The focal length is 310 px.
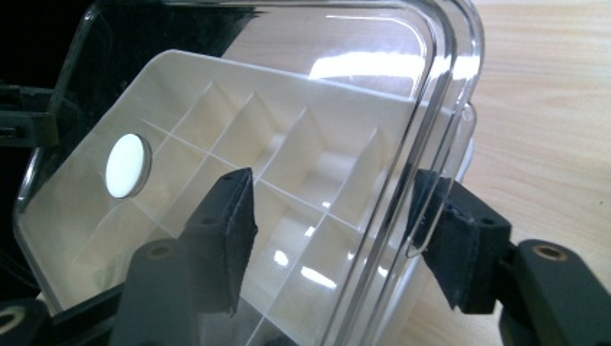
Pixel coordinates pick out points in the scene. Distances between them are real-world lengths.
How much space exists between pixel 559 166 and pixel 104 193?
35.6cm

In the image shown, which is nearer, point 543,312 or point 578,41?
point 543,312

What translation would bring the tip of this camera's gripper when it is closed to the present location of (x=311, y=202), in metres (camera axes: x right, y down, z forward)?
(-0.003, 0.014, 0.124)

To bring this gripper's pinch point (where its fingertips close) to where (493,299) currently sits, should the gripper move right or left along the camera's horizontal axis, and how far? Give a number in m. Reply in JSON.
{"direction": "right", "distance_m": 0.035}

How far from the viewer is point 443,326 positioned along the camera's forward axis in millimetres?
171

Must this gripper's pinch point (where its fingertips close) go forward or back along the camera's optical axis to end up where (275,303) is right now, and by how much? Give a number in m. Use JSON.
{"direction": "forward", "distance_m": 0.052}

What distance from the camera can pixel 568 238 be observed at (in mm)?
168

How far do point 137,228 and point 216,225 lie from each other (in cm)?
20.1

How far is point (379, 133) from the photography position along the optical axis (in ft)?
0.632

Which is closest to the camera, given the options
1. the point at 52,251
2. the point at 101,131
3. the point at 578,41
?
the point at 578,41

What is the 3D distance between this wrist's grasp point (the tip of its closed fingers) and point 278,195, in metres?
0.104

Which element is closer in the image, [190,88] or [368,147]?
[368,147]

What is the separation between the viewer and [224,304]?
3.05 inches

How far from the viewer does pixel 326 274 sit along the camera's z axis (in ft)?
0.645

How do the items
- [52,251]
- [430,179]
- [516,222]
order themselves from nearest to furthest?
[430,179] < [516,222] < [52,251]

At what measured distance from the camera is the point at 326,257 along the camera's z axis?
0.190 m

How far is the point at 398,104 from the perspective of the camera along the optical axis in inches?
6.43

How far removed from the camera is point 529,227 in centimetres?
17.9

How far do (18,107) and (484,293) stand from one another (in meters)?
0.337

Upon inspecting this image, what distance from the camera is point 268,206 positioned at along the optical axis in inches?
8.86

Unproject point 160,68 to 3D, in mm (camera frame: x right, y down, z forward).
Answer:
(-138, -100, 298)

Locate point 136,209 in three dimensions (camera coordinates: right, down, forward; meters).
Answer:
(-0.133, 0.029, 0.247)

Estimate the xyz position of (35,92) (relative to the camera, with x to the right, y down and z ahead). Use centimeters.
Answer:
(-21.9, -6.5, 25.3)

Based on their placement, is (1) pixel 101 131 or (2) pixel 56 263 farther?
(1) pixel 101 131

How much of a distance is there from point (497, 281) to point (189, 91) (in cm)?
30.4

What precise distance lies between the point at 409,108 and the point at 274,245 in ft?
0.445

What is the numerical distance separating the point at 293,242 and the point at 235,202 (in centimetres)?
14.8
